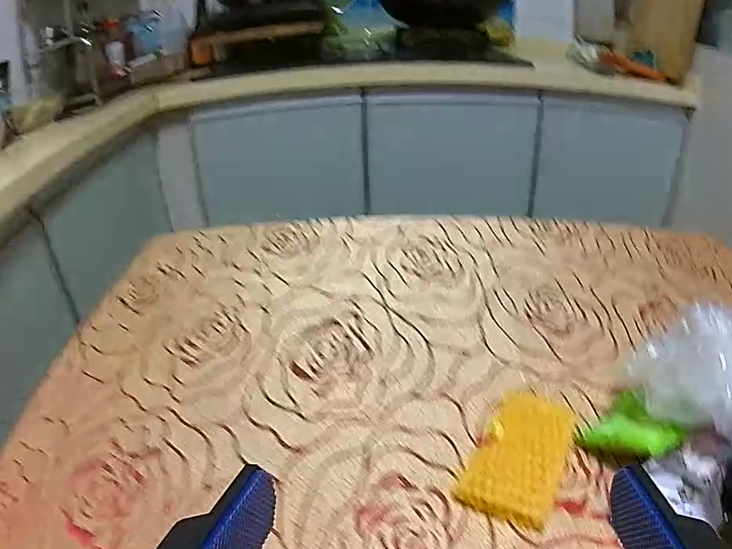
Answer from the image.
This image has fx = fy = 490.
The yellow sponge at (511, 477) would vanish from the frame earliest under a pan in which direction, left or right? Left.
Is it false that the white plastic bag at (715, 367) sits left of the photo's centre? Yes.
